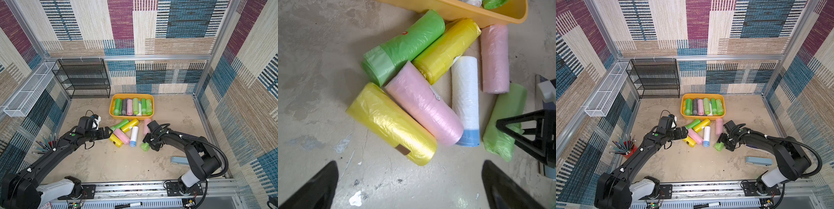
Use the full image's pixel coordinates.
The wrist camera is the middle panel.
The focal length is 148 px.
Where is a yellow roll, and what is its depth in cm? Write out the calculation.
Pixel: (392, 123)
Edge pixels: (357, 96), (433, 154)
Size in pixels = √((433 − 357)² + (154 − 96)²) = 96 px
Physical size ≈ 12.7 cm
Distance from the camera = focal length × physical size ÷ size in pixels = 148 × 12.7 ÷ 96 = 19.6 cm
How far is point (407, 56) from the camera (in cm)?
21.2
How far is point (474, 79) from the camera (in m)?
0.26
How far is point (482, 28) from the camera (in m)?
0.32
